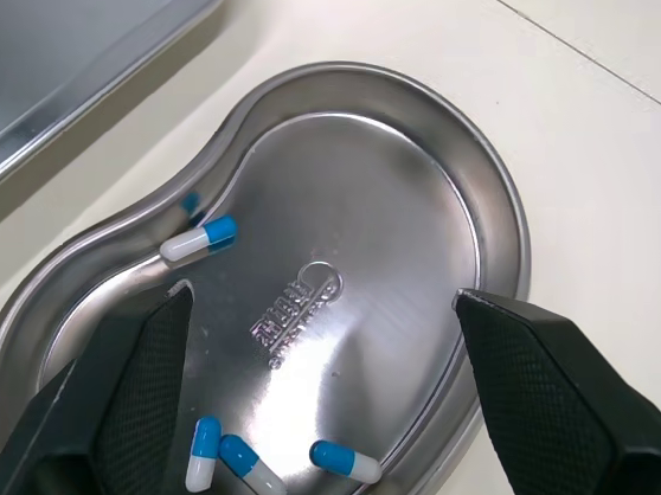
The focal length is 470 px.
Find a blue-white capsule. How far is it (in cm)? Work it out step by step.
Location: (335, 458)
Opposite edges: (311, 450), (381, 473)
Size in the image = sqrt((381 - 311)**2 + (473 - 450)**2) = 74 px
Physical size ~ 2.2 cm
Distance = focal length * physical size / size in the image = 470 * 2.2 / 74 = 14.0 cm
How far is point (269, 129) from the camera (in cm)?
17.1
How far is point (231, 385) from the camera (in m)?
0.145
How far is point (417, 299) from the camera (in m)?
0.165
